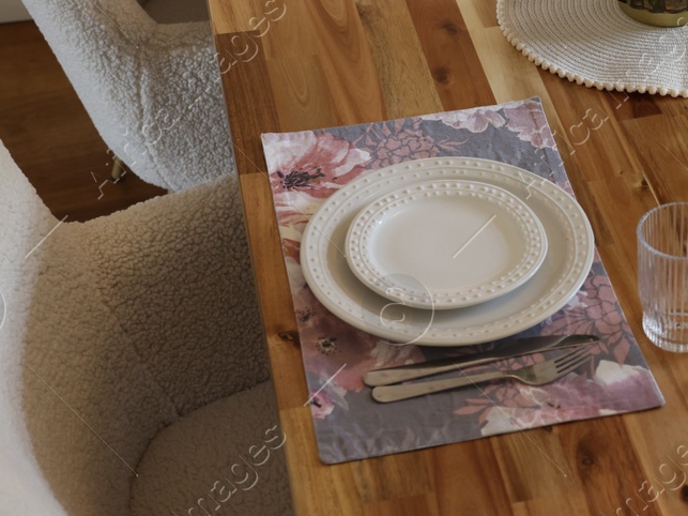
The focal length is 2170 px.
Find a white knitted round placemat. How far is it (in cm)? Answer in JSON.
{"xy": [663, 56], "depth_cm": 232.2}
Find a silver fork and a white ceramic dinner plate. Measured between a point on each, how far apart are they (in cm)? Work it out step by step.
Silver fork: pixel (494, 375), depth ≈ 192.2 cm
White ceramic dinner plate: pixel (463, 320), depth ≈ 196.5 cm
Offset across the image ≈ 5.4 cm
Depth offset = 196.5 − 192.2 = 4.3 cm
Straight-line distance = √(offset across the image² + depth offset²) = √(5.4² + 4.3²) = 6.9 cm
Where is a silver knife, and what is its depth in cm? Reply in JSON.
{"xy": [472, 359], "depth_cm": 193.8}
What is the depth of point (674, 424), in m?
1.89
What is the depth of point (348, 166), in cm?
214.9
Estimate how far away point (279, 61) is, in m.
2.32
